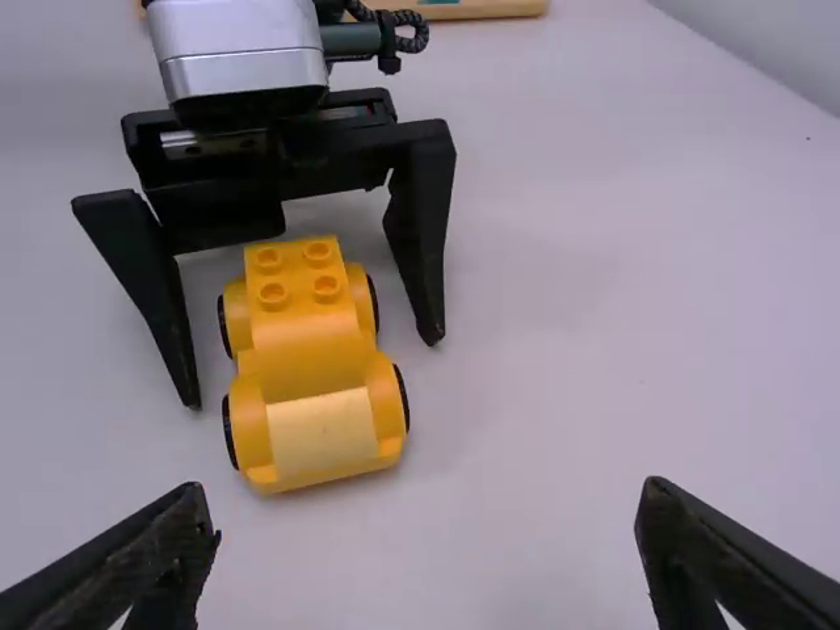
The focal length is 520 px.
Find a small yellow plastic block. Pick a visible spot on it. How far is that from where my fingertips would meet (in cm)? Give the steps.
Where the fingertips would meet: pixel (425, 509), depth ~ 9.5 cm
Small yellow plastic block: pixel (316, 406), depth ~ 15.7 cm
Ahead = object depth - fingertip depth = 15.7 - 9.5 = 6.2 cm
Right of the fingertips ~ -3.3 cm
Down from the fingertips ~ -0.9 cm
Straight-line distance = sqrt(ahead**2 + right**2 + down**2) = sqrt(6.2**2 + (-3.3)**2 + (-0.9)**2) = 7.1 cm
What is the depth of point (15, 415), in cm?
18.9
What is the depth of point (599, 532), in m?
0.18
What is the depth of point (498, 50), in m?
0.44
